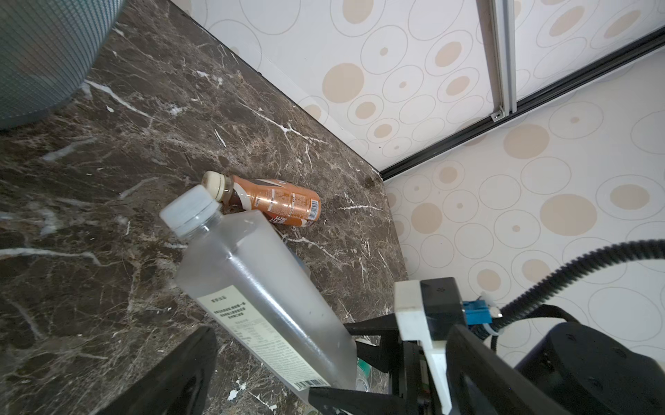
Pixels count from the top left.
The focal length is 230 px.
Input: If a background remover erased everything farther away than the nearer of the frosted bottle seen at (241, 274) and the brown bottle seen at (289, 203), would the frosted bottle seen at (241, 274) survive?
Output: yes
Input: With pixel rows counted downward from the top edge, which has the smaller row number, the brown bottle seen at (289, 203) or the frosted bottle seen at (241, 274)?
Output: the brown bottle
